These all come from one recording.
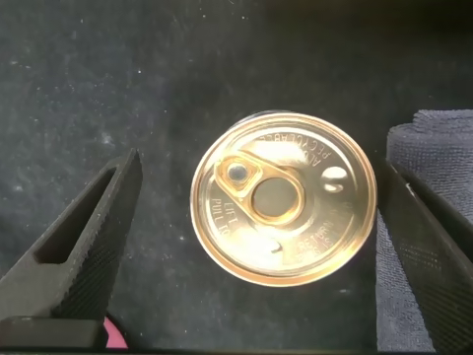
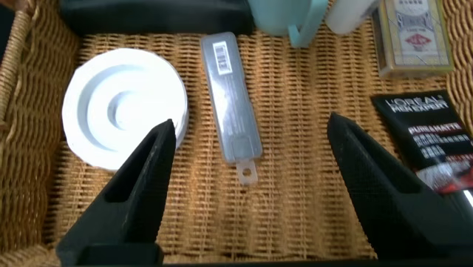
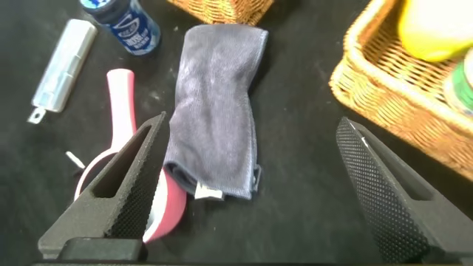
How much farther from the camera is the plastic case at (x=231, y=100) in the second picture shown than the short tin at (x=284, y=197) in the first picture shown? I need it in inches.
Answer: 4.1 inches
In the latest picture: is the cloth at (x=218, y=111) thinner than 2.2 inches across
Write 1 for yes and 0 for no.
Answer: 0
